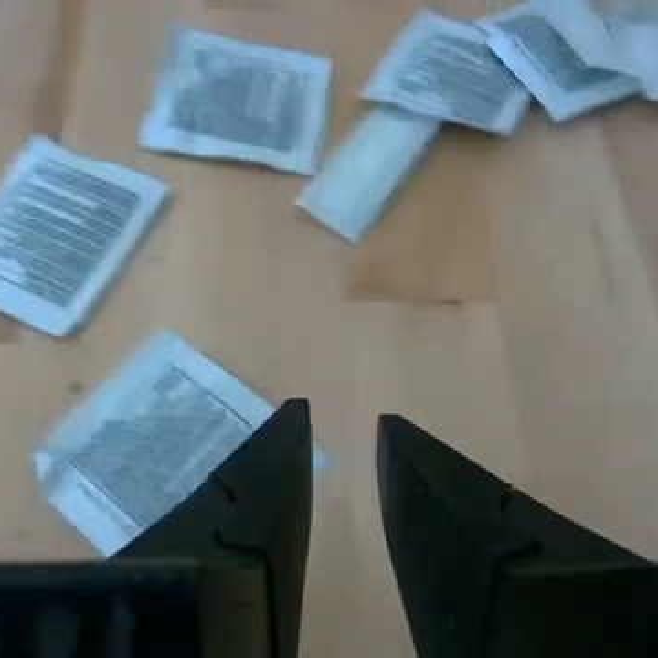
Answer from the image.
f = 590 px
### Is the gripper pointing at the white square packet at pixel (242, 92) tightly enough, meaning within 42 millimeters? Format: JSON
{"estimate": false}

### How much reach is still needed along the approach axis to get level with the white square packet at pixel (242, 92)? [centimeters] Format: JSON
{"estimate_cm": 11.2}

